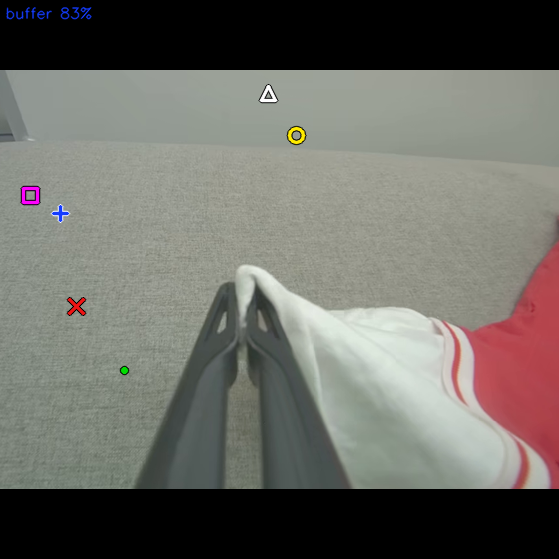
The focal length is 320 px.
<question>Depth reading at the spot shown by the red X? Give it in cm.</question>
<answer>Roughly 17 centimeters</answer>
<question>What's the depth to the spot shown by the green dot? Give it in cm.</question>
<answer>Roughly 15 centimeters</answer>
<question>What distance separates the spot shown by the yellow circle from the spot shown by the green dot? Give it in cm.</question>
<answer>Roughly 55 centimeters</answer>
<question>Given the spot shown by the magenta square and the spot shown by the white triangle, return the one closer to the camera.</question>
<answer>The spot shown by the magenta square</answer>
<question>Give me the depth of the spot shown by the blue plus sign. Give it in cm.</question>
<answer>Roughly 22 centimeters</answer>
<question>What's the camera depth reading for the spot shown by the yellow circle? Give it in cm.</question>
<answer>Roughly 59 centimeters</answer>
